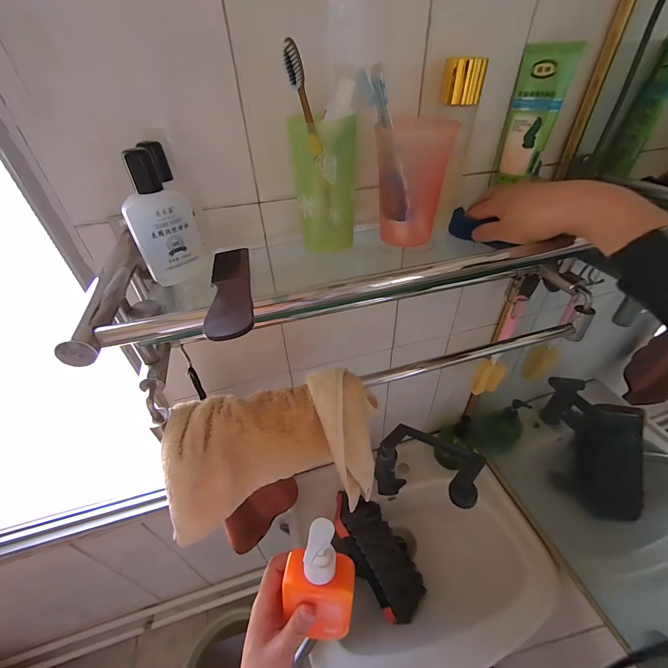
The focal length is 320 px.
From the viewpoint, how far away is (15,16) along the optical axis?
0.830 ft

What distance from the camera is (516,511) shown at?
709 millimetres

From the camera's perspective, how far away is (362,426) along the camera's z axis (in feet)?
1.272

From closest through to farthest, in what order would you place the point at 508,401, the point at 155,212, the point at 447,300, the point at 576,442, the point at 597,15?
the point at 155,212
the point at 597,15
the point at 447,300
the point at 508,401
the point at 576,442

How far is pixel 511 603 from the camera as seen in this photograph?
0.630 m

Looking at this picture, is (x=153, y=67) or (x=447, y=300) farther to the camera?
(x=447, y=300)

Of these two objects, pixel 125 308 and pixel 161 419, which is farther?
pixel 161 419

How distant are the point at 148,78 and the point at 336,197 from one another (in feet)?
0.768

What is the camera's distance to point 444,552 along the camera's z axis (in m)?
0.745

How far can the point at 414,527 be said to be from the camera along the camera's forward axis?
818 mm

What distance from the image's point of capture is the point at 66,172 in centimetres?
31.1

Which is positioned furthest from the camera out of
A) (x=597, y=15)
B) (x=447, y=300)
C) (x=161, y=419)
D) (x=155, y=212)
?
(x=447, y=300)

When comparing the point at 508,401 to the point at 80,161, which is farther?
the point at 508,401

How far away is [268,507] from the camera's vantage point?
25.70 inches

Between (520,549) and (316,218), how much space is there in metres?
0.787

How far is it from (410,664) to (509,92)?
0.944 metres

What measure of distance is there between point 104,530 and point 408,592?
2.572ft

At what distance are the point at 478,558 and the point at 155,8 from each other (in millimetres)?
1031

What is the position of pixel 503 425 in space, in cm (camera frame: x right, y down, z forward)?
(41.8, 22.6, 78.3)

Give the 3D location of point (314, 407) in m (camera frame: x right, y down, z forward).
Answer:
(-0.022, 0.083, 0.357)

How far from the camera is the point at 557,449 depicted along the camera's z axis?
91.0 cm

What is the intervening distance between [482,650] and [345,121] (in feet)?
2.913

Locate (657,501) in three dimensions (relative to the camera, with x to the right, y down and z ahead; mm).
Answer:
(840, 435, 824)
